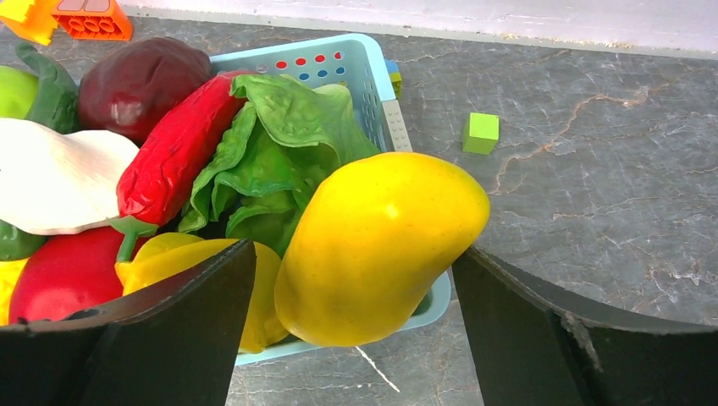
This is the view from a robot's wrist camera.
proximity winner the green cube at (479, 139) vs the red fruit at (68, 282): The red fruit
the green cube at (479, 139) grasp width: 3 cm
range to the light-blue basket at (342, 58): 28 cm
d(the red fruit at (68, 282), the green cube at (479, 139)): 29 cm
